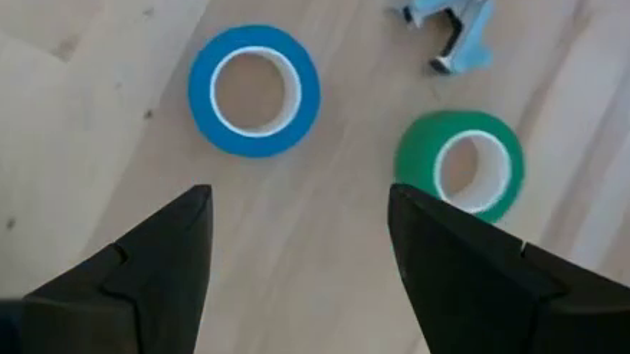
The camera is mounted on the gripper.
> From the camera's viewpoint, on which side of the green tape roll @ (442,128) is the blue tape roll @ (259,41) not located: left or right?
Right
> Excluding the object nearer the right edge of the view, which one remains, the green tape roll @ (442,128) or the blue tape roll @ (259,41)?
The blue tape roll
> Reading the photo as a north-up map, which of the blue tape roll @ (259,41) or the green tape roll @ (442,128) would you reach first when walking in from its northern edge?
The blue tape roll
